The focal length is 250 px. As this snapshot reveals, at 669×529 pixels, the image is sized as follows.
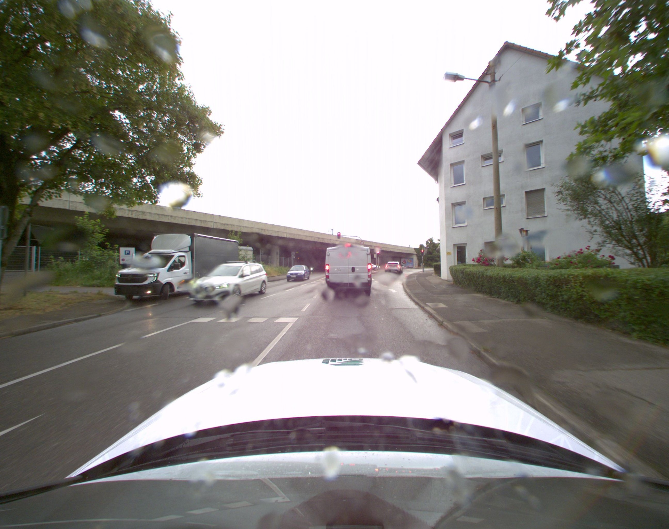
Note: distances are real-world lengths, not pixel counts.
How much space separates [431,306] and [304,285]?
10143 millimetres

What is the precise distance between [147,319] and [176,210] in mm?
26590

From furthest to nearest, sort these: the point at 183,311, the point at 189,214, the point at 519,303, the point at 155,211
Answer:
1. the point at 189,214
2. the point at 155,211
3. the point at 183,311
4. the point at 519,303

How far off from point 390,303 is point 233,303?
5.93m

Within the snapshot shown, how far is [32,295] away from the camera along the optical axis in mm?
9460

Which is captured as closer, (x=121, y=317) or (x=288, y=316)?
(x=288, y=316)

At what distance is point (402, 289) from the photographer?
547 inches

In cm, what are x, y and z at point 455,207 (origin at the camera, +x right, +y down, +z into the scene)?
(789, -375, 1704)

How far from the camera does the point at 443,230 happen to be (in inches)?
714

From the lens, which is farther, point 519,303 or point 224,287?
point 224,287

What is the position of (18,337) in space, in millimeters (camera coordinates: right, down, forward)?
(-7272, 1677, 5673)

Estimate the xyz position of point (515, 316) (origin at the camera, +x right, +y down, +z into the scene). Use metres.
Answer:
(4.06, 1.21, 5.77)

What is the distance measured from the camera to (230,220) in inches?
1323

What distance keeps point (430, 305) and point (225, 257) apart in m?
13.4

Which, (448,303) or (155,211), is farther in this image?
(155,211)

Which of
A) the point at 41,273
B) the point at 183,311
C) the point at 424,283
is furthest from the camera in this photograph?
the point at 41,273

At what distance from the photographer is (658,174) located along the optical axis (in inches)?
247

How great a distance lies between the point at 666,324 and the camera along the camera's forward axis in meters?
3.68

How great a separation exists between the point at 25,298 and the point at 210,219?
24.2m

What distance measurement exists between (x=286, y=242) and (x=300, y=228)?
3.46 metres

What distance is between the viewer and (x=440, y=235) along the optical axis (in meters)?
19.5

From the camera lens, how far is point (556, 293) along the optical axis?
5807 millimetres

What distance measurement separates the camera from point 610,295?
14.4ft
